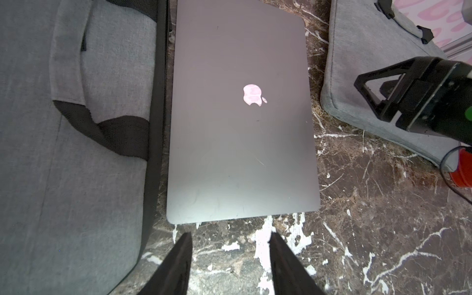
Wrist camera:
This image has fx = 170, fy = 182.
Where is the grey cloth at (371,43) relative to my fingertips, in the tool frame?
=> right: 26.2 centimeters, up: 11.0 centimeters, forward: 29.2 centimeters
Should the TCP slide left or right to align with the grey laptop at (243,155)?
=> right
